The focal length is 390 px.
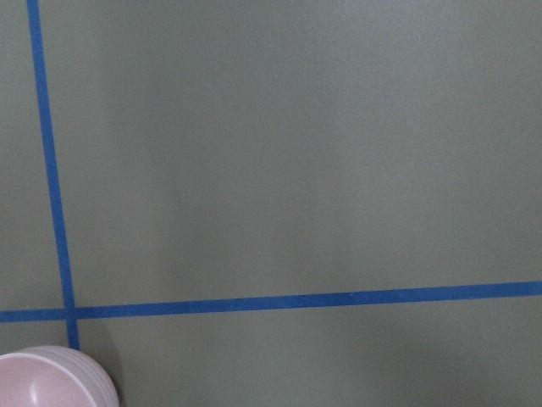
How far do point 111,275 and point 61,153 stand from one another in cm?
10.8

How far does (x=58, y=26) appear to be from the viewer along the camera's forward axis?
0.313m

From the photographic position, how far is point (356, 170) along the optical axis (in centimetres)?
28.6

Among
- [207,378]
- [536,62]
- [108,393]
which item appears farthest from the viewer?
[207,378]

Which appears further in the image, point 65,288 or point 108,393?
point 65,288

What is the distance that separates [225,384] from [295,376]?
2.24 inches

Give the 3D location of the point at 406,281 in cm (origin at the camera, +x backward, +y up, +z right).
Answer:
(-28.6, -5.8, 9.9)

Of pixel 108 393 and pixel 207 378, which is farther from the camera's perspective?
pixel 207 378

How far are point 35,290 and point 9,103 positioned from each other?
0.518 ft

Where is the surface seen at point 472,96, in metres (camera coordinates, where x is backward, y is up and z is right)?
(-0.272, 0.074, 0.141)

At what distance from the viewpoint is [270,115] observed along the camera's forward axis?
11.53 inches

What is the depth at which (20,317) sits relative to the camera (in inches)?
13.12

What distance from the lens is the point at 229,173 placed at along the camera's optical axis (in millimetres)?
300

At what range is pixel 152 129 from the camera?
0.307 meters

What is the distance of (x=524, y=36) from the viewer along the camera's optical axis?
0.265 meters

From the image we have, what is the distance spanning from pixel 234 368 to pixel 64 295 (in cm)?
15.4

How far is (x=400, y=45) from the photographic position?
0.277 metres

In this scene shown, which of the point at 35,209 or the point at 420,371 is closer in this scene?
the point at 420,371

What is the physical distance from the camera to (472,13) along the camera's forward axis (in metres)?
0.269

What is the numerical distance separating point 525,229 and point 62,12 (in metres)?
0.387

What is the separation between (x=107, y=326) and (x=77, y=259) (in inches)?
2.42

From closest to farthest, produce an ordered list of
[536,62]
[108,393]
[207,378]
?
1. [536,62]
2. [108,393]
3. [207,378]

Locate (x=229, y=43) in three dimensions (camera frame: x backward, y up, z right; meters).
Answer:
(-0.294, 0.119, -0.031)
